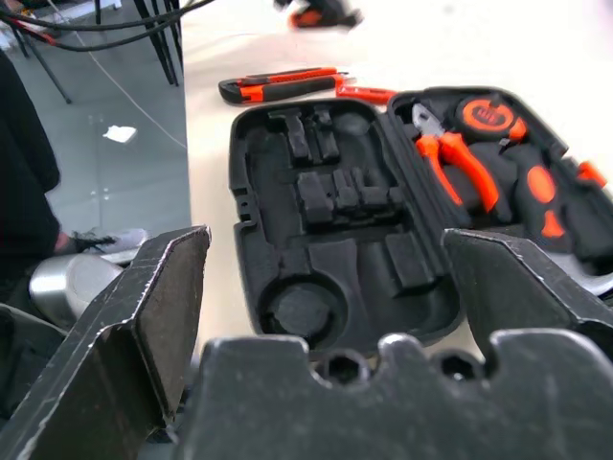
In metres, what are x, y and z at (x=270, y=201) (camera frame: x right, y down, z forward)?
(-0.027, -0.021, 0.318)

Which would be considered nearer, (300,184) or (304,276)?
(304,276)

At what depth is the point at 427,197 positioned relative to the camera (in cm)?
29.1

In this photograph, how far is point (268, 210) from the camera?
31.2cm

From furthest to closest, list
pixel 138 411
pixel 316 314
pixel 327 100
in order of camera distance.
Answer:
1. pixel 327 100
2. pixel 316 314
3. pixel 138 411

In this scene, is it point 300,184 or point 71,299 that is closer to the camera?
point 300,184

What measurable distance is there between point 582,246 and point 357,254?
16.0 centimetres

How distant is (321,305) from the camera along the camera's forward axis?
0.809ft

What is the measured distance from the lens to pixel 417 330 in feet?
0.78

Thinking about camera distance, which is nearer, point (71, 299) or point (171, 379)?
point (171, 379)

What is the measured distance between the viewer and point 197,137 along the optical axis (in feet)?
1.26

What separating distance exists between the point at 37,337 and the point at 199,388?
0.42 m

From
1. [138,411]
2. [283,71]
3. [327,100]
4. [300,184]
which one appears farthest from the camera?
[283,71]

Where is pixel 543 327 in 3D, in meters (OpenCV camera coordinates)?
(0.040, 0.017, 0.063)

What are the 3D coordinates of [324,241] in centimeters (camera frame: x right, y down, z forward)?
(1.6, 1.2, 28.9)

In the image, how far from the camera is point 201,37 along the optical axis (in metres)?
0.51

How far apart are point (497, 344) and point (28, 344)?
43.6 cm

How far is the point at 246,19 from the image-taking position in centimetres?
53.8

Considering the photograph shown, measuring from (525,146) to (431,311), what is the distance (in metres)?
0.19

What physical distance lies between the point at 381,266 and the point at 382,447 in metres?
0.23

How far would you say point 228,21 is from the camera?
21.02 inches

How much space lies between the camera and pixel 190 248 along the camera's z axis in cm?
8.6

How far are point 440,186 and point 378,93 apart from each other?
6.25 inches
